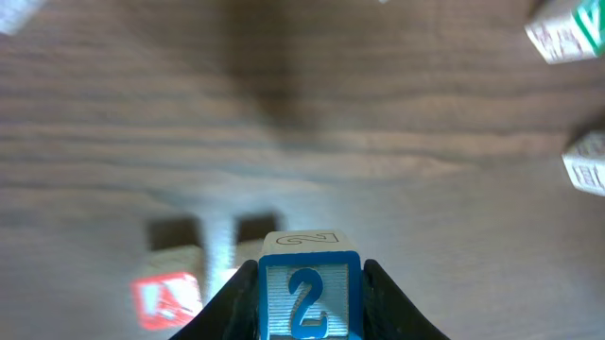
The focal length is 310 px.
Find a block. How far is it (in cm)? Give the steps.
Location: (309, 263)
Edges: (259, 285), (360, 285)
Apparent span = 360 - 259 = 101 px
Physical span ~ 2.8 cm
Depth = focal length * physical span / apparent span = 310 * 2.8 / 101 = 8.6 cm
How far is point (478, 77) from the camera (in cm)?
19.6
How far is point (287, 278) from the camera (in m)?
0.086
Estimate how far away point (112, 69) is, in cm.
15.9
